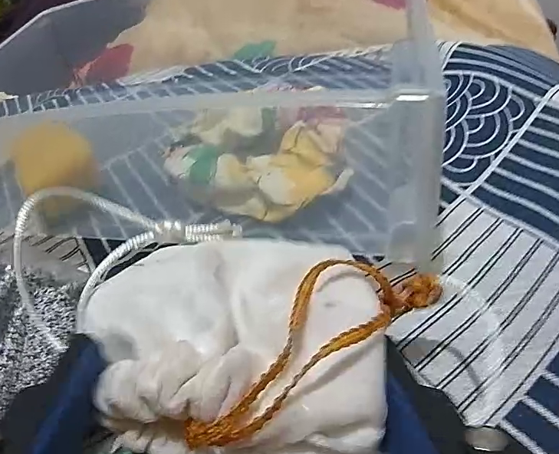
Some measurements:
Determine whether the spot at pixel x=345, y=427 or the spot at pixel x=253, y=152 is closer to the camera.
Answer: the spot at pixel x=345, y=427
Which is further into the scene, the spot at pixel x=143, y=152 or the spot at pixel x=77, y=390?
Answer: the spot at pixel x=143, y=152
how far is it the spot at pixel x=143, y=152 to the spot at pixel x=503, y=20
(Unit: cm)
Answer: ~68.5 centimeters
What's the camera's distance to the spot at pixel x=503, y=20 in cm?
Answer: ~63.1 centimeters
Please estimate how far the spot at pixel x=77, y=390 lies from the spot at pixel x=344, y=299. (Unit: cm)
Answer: ~6.3 centimeters
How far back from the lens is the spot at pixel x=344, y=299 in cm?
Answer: ~11.0 centimeters
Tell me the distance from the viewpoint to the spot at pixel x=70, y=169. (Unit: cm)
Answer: ~17.6 centimeters
